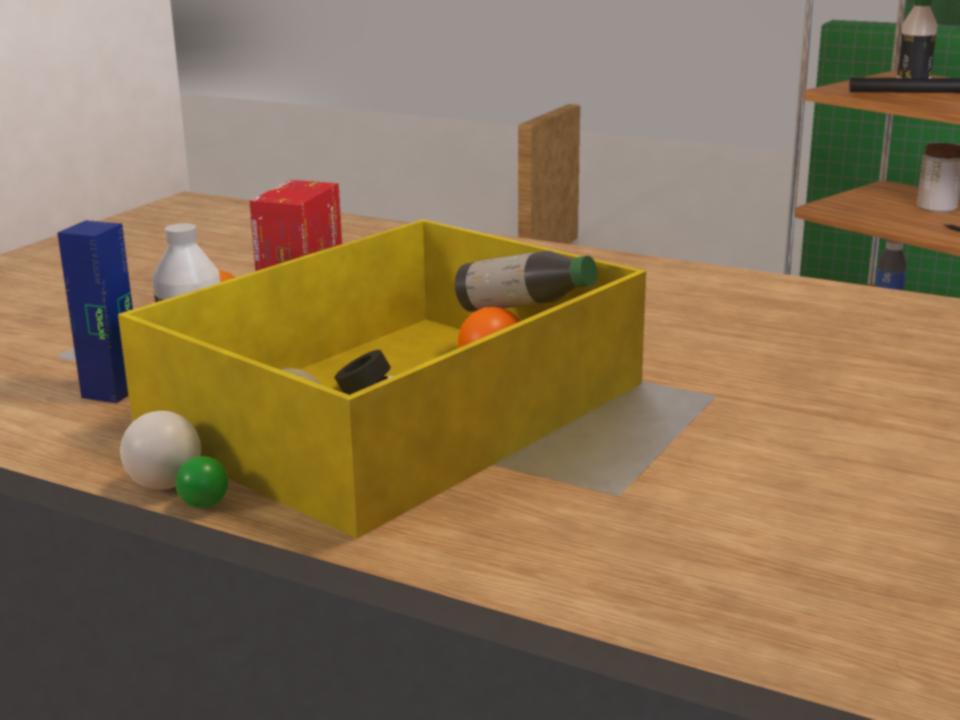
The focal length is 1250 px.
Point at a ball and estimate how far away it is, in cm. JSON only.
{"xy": [201, 482], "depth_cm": 101.3}
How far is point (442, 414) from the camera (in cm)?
103.1
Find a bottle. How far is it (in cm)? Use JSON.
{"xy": [522, 280], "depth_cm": 123.2}
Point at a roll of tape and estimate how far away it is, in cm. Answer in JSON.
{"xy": [362, 372], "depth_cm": 121.2}
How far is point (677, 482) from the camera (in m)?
1.068
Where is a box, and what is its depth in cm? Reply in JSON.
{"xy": [97, 305], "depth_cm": 120.0}
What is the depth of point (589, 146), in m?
5.645
